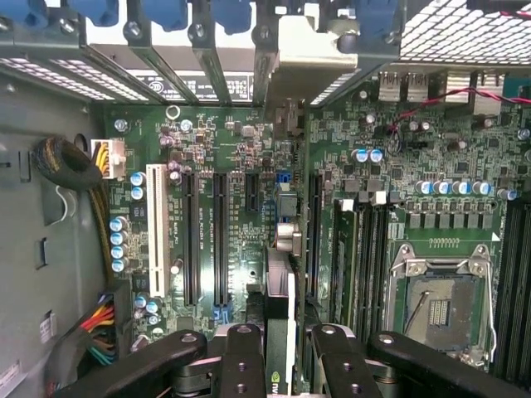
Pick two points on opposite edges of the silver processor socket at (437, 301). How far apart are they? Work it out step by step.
Actual size ≈ 7.7 cm
Edge pixels: (388, 301), (491, 302)
Apparent size = √((491 − 388)² + (302 − 301)²) = 103 px
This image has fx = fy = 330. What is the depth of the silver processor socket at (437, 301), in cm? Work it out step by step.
Depth = focal length × actual size / apparent size = 330 × 7.7 / 103 = 24.7 cm
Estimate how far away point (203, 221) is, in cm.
21.9
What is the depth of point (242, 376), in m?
0.079
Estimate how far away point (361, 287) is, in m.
0.228
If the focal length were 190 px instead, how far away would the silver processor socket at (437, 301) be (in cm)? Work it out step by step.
Depth = focal length × actual size / apparent size = 190 × 7.7 / 103 = 14.2 cm
